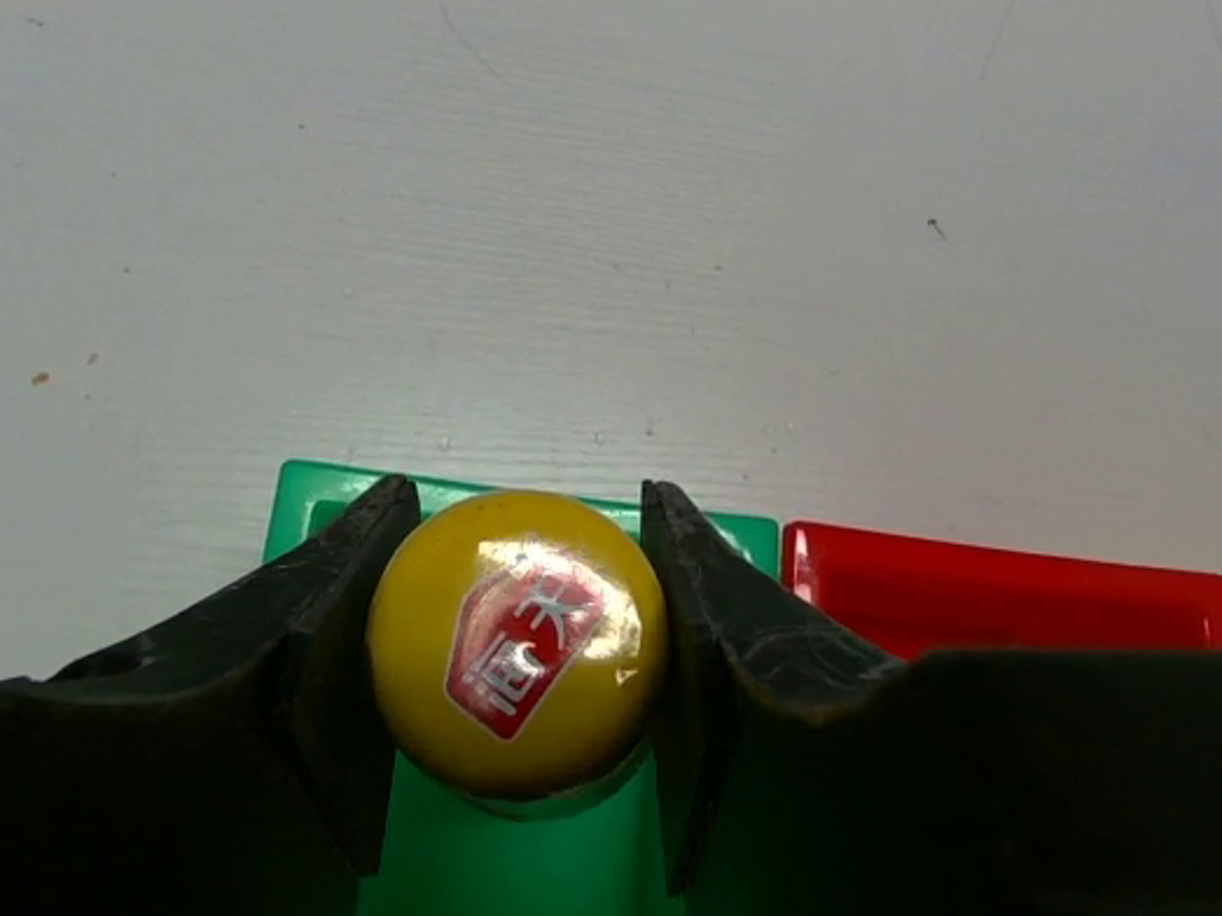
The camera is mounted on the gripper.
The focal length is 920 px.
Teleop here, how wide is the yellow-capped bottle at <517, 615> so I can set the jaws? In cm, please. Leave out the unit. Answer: 3.3
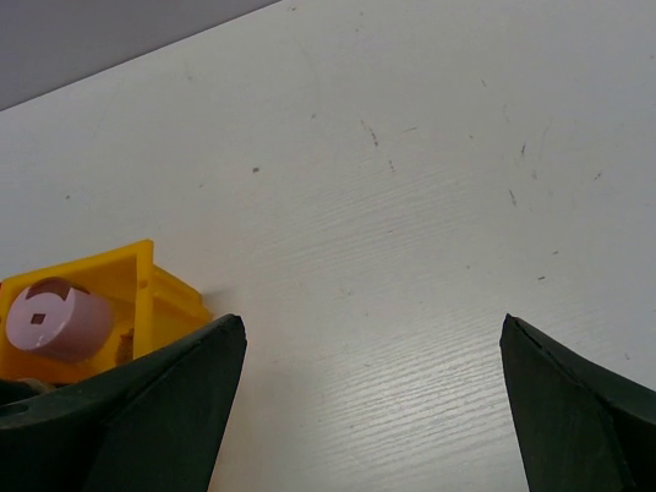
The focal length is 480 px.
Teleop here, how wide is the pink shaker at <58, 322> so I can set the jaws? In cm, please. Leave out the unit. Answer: 5.7
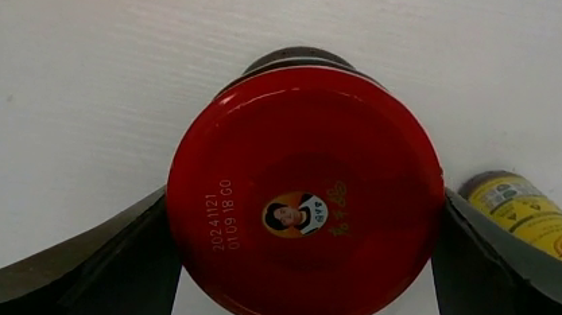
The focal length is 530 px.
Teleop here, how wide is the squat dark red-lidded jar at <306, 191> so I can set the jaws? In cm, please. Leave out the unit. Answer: 6.4
